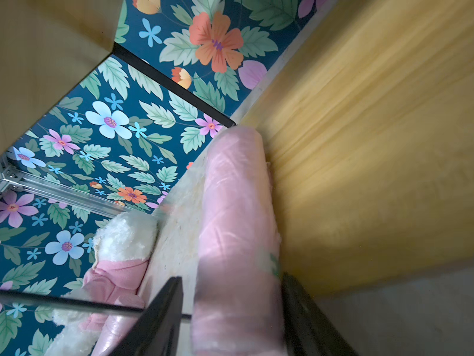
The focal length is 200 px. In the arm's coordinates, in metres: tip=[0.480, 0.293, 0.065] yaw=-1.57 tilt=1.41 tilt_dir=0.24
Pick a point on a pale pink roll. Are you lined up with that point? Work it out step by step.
Pale pink roll: at (237, 323)
Where the gripper would land if lowered vertically: (227, 287)
Gap right in the picture: about 0.004 m
Gap up in the picture: about -0.014 m
Picture right, in the arm's axes = (cos(yaw), sin(yaw)) = (cos(-1.57), sin(-1.57)) = (0.001, -1.000)
Picture up, in the arm's axes = (-sin(yaw), cos(yaw)) = (1.000, 0.001)
Move = gap right * picture right + gap up * picture up = 0.004 * (0.001, -1.000) + (-0.014) * (1.000, 0.001) = (-0.014, -0.004) m
New position = tip + move = (0.480, 0.293) + (-0.014, -0.004) = (0.466, 0.289) m
Distance to move = sqrt((-0.014)^2 + (-0.004)^2) = 0.015 m
Lined up (within 0.02 m)? 0.015 < 0.02, so yes
